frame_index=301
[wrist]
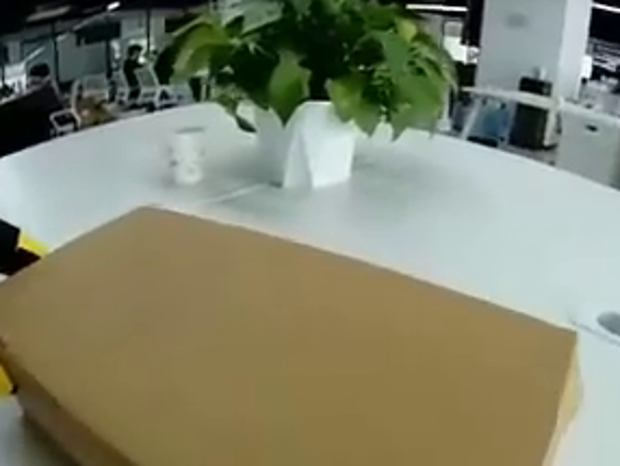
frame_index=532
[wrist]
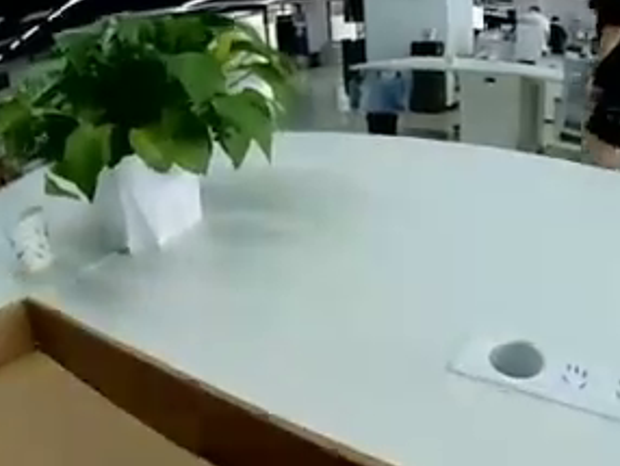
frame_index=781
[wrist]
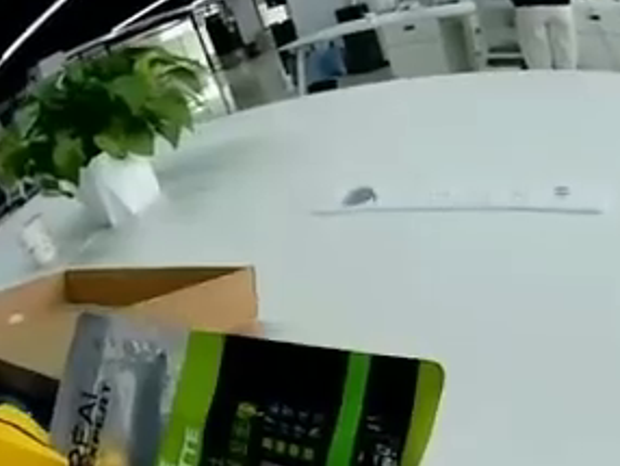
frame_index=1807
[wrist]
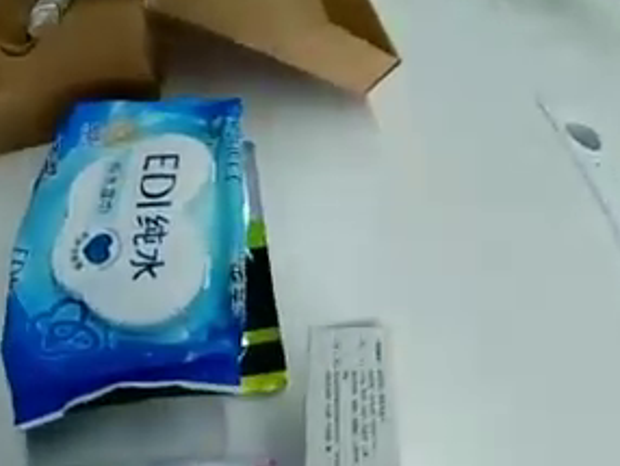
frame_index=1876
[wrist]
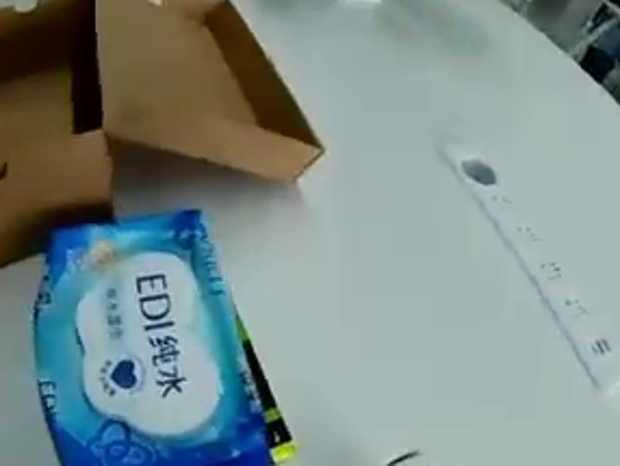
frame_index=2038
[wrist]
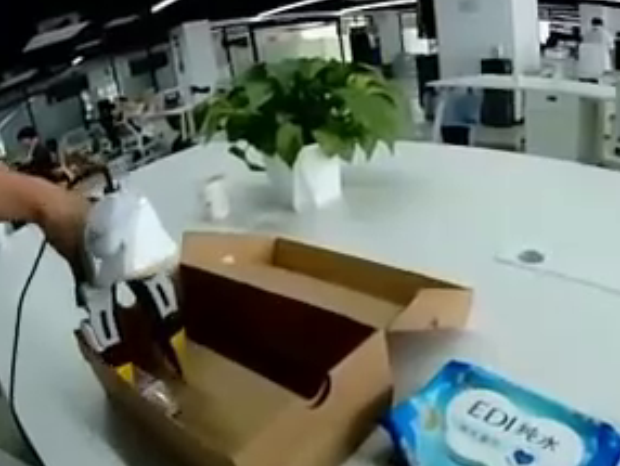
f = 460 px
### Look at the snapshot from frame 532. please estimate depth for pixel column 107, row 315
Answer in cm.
About 43.3 cm

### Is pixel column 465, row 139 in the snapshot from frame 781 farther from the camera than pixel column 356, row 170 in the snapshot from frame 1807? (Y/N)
Y

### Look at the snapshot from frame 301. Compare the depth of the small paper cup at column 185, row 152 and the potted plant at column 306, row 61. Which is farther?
The small paper cup

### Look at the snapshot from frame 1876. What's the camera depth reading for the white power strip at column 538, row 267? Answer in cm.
About 38.4 cm

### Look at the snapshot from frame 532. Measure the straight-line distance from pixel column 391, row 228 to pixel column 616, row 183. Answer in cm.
About 43.4 cm

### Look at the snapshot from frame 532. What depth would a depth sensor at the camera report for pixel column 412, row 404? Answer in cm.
About 27.3 cm

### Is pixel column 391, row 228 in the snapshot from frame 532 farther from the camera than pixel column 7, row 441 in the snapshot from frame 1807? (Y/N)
Y

